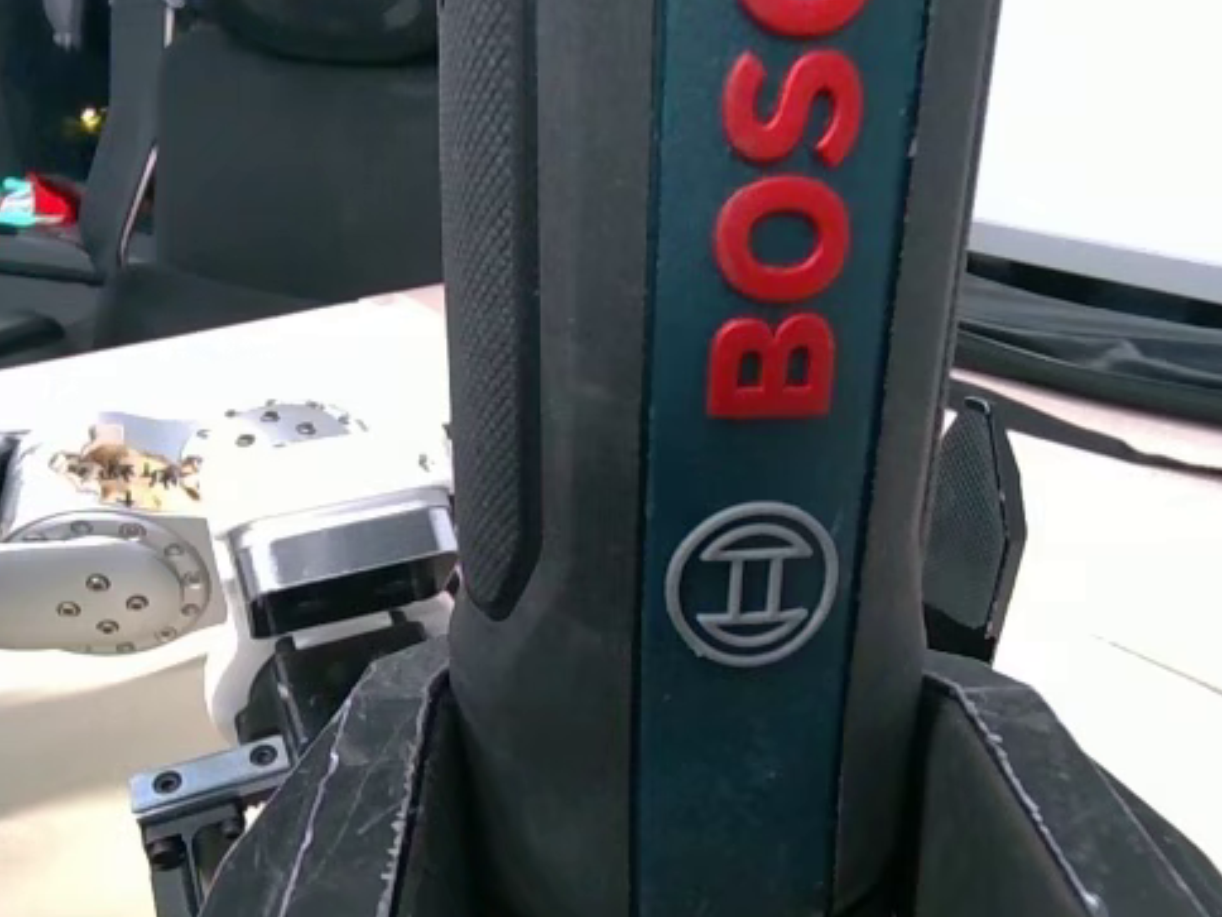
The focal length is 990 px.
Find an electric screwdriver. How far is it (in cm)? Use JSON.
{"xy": [710, 157], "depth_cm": 5.8}
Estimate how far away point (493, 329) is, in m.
0.06
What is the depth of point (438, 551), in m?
0.19
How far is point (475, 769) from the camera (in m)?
0.08
